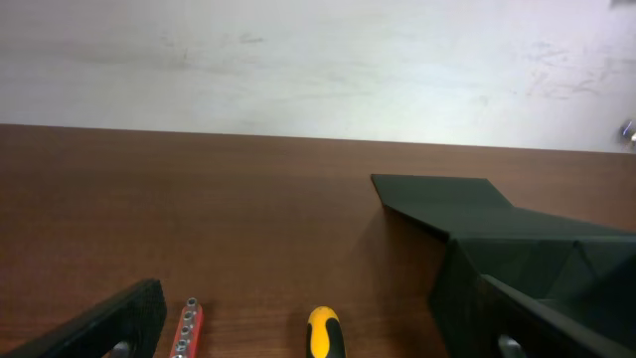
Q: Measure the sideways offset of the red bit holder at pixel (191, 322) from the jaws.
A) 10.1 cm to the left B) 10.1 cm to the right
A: A)
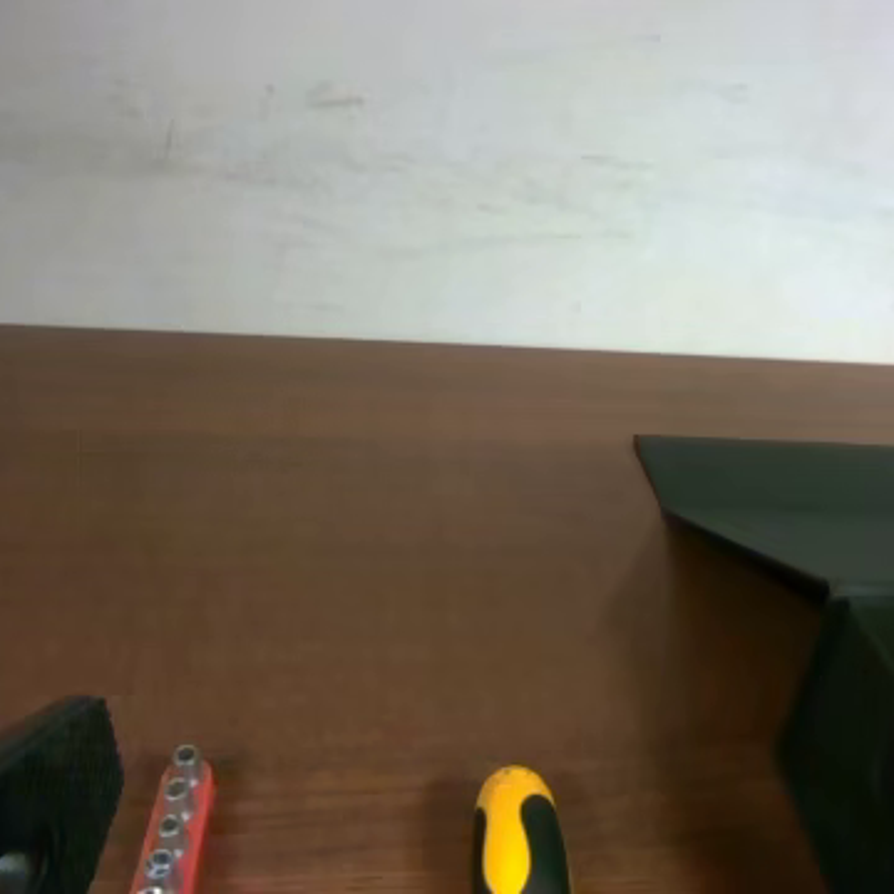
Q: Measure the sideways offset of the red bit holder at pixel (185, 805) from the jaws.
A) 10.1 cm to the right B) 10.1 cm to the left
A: B)
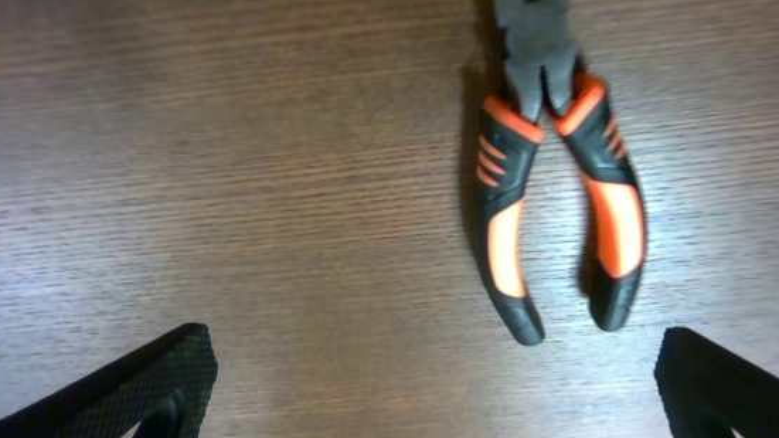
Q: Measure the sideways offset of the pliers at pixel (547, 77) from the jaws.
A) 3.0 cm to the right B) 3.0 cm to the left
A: A)
